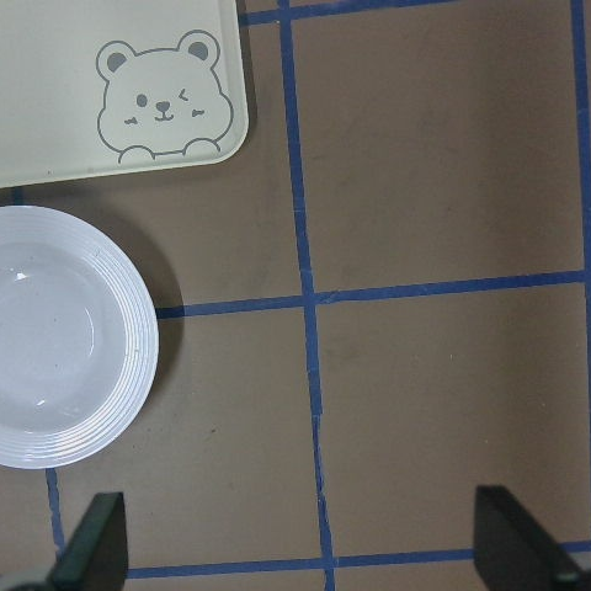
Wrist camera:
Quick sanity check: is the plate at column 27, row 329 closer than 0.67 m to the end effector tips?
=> Yes
